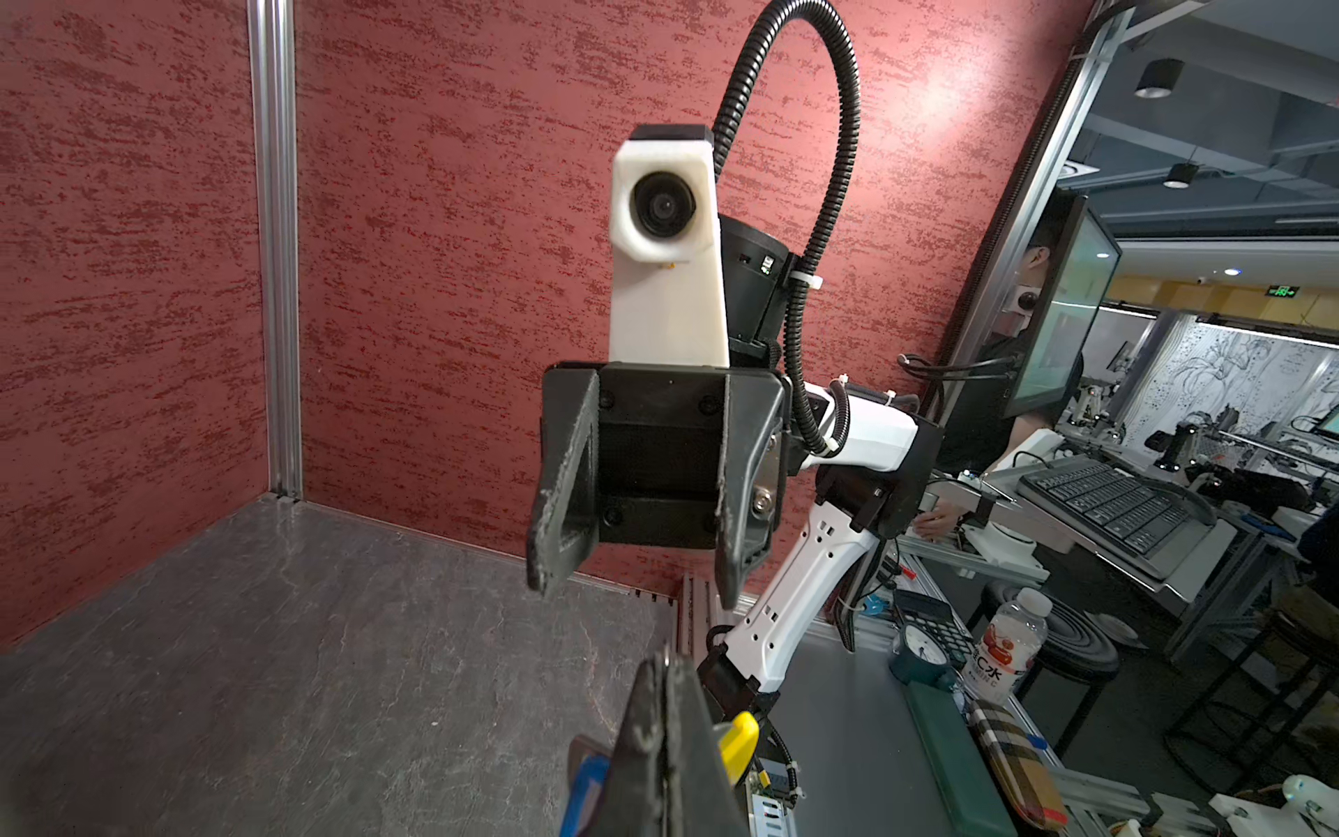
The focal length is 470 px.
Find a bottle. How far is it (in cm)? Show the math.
Position in the image: (997, 667)
Endpoints: (978, 698), (1041, 593)
Size in pixels = √((1041 - 978)² + (698 - 593)²) = 122 px
True size ≈ 18.0 cm
Depth = focal length × true size / size in pixels = 470 × 18.0 / 122 = 69.3 cm
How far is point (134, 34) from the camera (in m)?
0.487
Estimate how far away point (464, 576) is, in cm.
73.6
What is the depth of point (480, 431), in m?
0.799
